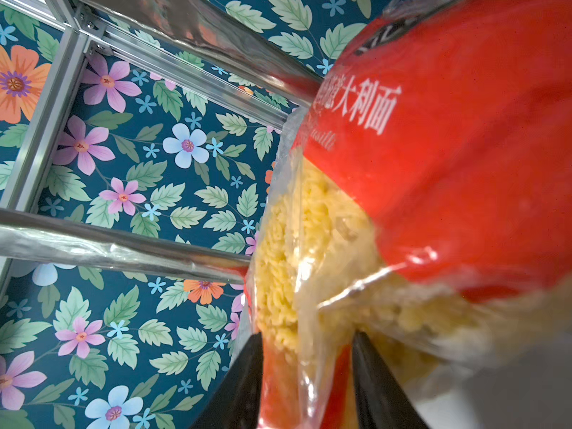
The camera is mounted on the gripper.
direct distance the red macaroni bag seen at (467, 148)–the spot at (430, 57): 0.033 m
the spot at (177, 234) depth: 0.533 m
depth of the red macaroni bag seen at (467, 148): 0.058 m
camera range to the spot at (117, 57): 0.477 m
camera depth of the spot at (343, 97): 0.097 m
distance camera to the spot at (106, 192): 0.481 m
